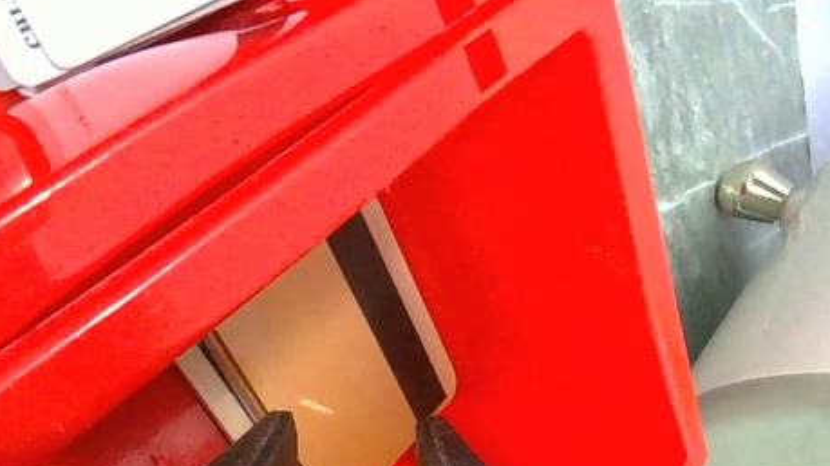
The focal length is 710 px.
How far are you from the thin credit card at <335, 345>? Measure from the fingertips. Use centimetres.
Around 3.5 centimeters to the thin credit card at <335, 345>.
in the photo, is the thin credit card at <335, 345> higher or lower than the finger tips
The thin credit card at <335, 345> is higher in the photo.
